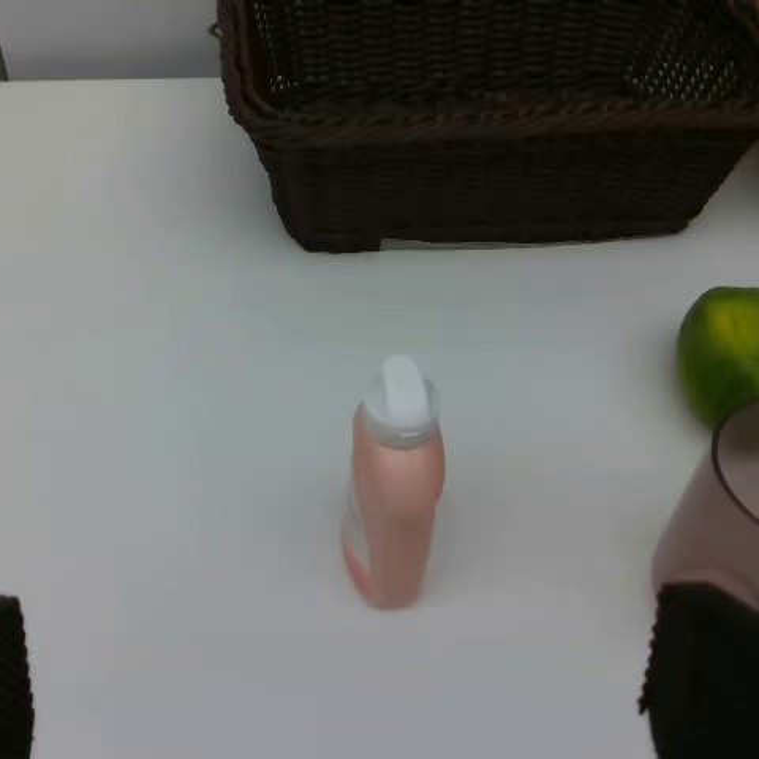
* **object width the pink white-capped bottle at 397,506:** 34 mm
